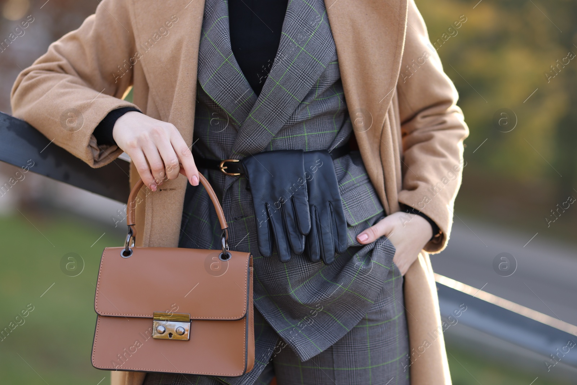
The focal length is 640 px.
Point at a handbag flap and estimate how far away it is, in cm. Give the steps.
Pixel: (172, 283)
Opposite edges: (97, 283), (247, 284)
Size in pixels = sqrt((247 - 97)**2 + (284 - 283)**2) = 150 px
Real size ~ 20.7 cm
Distance = focal length * real size / size in pixels = 640 * 20.7 / 150 = 88.3 cm
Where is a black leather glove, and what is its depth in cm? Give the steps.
Pixel: (324, 209)
Opposite edges: (319, 151), (328, 263)
Size in pixels = sqrt((328 - 319)**2 + (263 - 151)**2) = 112 px
Real size ~ 16.7 cm
Distance = focal length * real size / size in pixels = 640 * 16.7 / 112 = 95.4 cm
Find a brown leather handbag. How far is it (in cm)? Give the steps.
Pixel: (175, 306)
Opposite edges: (95, 295), (252, 318)
Size in pixels = sqrt((252 - 95)**2 + (318 - 295)**2) = 159 px
Real size ~ 21.8 cm
Distance = focal length * real size / size in pixels = 640 * 21.8 / 159 = 87.7 cm
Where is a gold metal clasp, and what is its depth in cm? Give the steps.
Pixel: (171, 326)
Opposite edges: (152, 324), (190, 327)
Size in pixels = sqrt((190 - 152)**2 + (327 - 324)**2) = 38 px
Real size ~ 5.1 cm
Distance = focal length * real size / size in pixels = 640 * 5.1 / 38 = 85.9 cm
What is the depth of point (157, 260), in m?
0.886
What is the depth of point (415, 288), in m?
1.042
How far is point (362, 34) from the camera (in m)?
0.997
